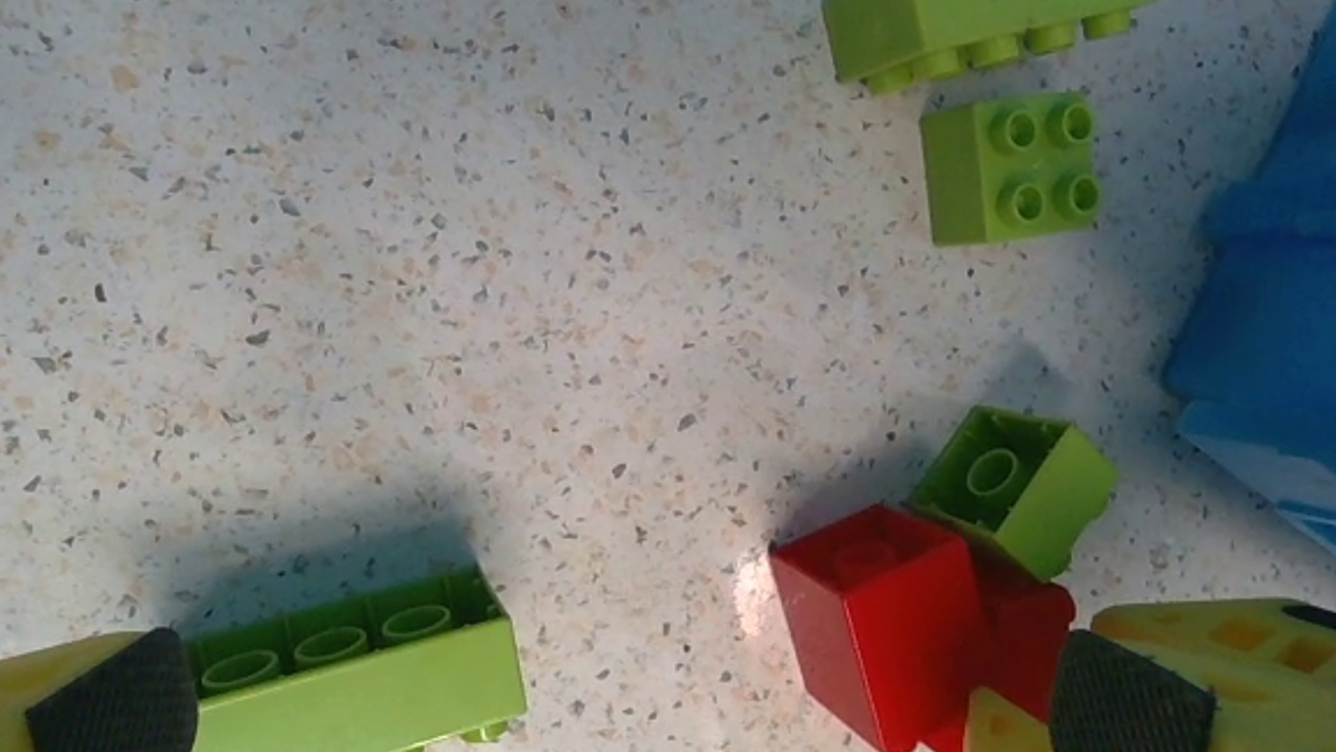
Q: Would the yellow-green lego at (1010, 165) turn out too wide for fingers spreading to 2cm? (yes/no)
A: Yes.
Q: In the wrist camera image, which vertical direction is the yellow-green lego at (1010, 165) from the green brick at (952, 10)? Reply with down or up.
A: down
